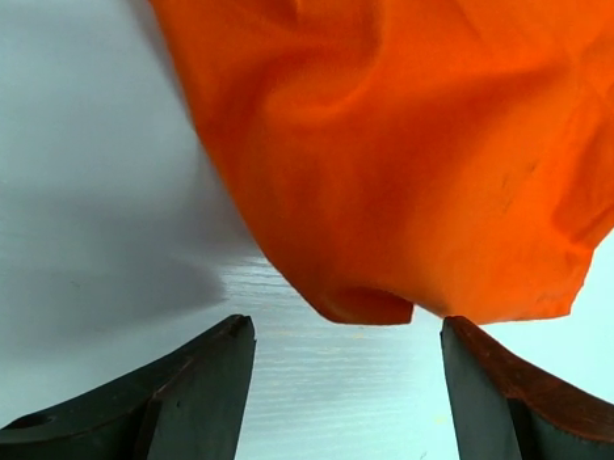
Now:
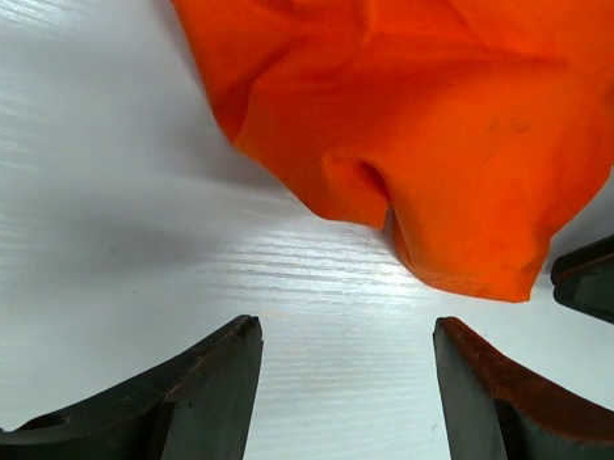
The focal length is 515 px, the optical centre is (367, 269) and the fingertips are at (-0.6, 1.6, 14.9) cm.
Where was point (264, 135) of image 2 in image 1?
[258, 159]
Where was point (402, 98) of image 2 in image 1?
[415, 126]
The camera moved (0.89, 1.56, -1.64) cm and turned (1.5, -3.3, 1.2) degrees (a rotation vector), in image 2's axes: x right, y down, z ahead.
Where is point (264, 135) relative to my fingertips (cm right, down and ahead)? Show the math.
Same point in image 1: (258, 159)
Lens distortion: small
Corrected for the turn = (258, 159) rotated by (-1.5, 3.3, -1.2) degrees = (287, 176)
Disparity in y = 176 - 135 = 41 px
Pixels from centre = 176 - 269 = -93 px
Depth = (focal length * move down - pixels from centre * move ahead) / disparity = (515 * 1.56 - (-93) * (-1.64)) / 41 = (803.4 - 152.52) / 41 = 650.88 / 41 = 15.9 cm
Right of the camera = (x - centre x) * depth / focal length = (264 - 367) * 15.9 / 515 = -3.2 cm
Down from the camera = (y - centre y) * depth / focal length = (135 - 269) * 15.9 / 515 = -4.1 cm
From the fingertips = (right, down, depth) - fingertips = (-3.2, -4.1, 15.9) - (-0.6, 1.6, 14.9) = (-2.6, -5.7, 1.0) cm
Between the fingers? no
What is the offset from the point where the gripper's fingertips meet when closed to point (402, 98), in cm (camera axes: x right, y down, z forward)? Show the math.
Same point in image 1: (415, 126)
Lens distortion: small
Corrected for the turn = (415, 126) rotated by (-1.5, 3.3, -1.2) degrees = (442, 138)
Disparity in x = 442 - 402 = 40 px
Pixels from centre = 442 - 367 = 75 px
Depth = (focal length * move right - pixels from centre * move ahead) / disparity = (515 * 0.89 - 75 * (-1.64)) / 40 = (458.35 - (-123)) / 40 = 581.35 / 40 = 14.5 cm
Right of the camera = (x - centre x) * depth / focal length = (402 - 367) * 14.5 / 515 = 1.0 cm
Down from the camera = (y - centre y) * depth / focal length = (98 - 269) * 14.5 / 515 = -4.8 cm
From the fingertips = (right, down, depth) - fingertips = (1.0, -4.8, 14.5) - (-0.6, 1.6, 14.9) = (1.6, -6.4, -0.4) cm
Between the fingers? no
